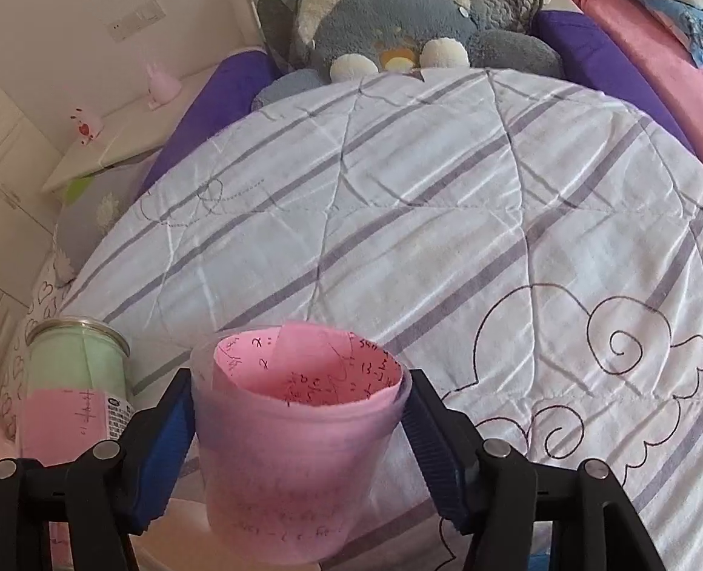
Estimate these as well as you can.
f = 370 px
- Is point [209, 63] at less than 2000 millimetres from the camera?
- Yep
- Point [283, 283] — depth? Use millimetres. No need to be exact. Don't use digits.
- One hundred ninety-eight millimetres
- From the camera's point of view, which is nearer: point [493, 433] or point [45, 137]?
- Point [493, 433]
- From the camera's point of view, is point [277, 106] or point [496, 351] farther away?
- Point [277, 106]
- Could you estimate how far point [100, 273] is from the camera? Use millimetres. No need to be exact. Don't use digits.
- Two hundred fifty-four millimetres
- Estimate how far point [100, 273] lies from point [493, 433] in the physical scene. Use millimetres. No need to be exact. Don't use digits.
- Two hundred ninety-four millimetres
